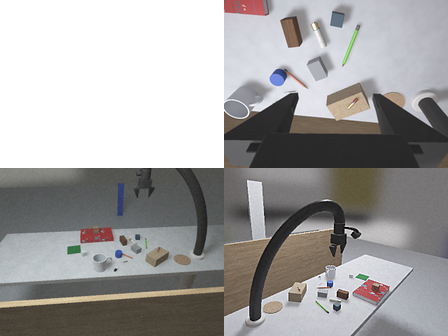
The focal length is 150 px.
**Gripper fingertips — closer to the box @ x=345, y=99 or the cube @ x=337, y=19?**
the cube

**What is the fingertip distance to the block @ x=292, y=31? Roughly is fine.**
303 millimeters

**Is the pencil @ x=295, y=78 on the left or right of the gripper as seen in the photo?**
left

